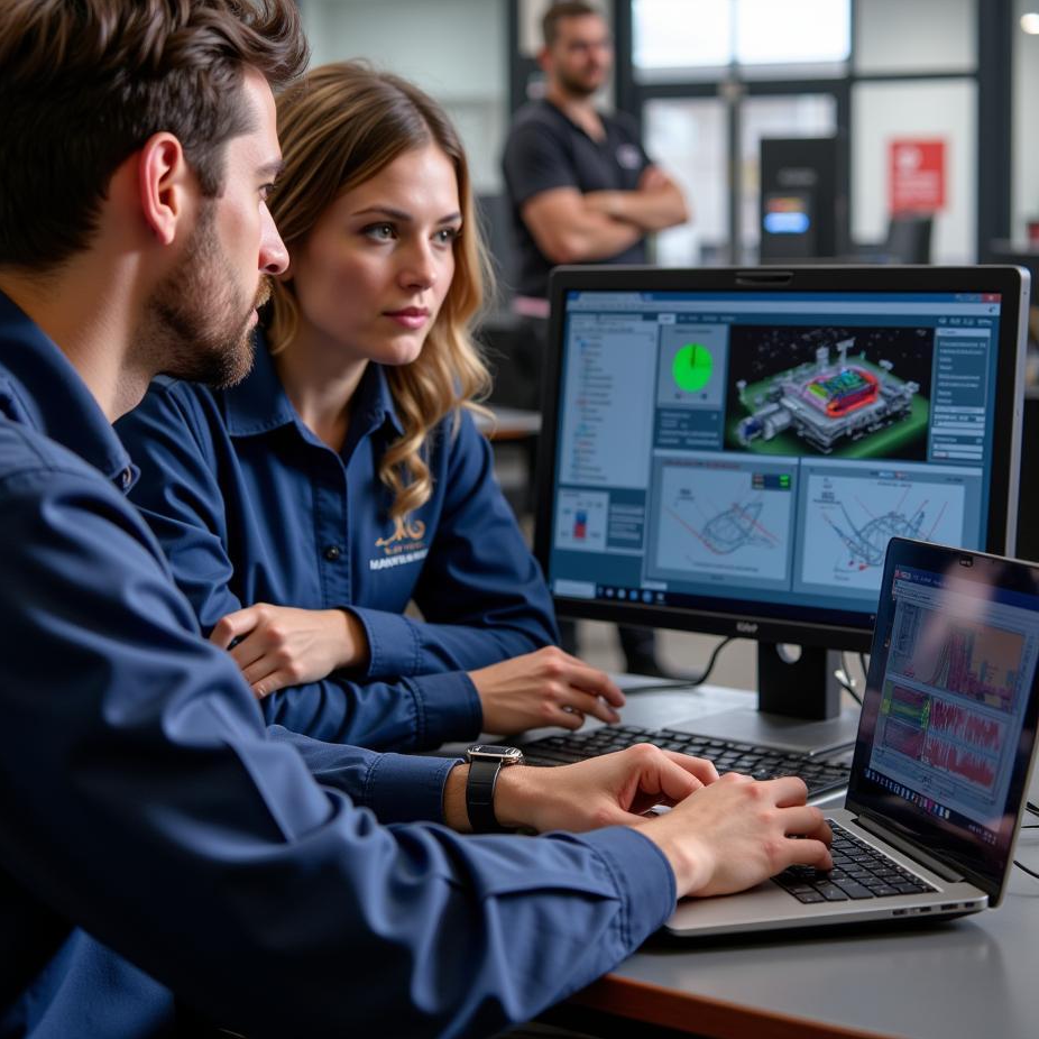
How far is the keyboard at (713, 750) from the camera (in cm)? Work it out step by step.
Endpoints: (520, 743), (847, 783)
Real size ~ 30.7 cm
Size in pixels = sqrt((847 - 520)**2 + (783 - 743)**2) = 329 px
Focal length ~ 1500 px
Depth = focal length * real size / size in pixels = 1500 * 30.7 / 329 = 140.0 cm
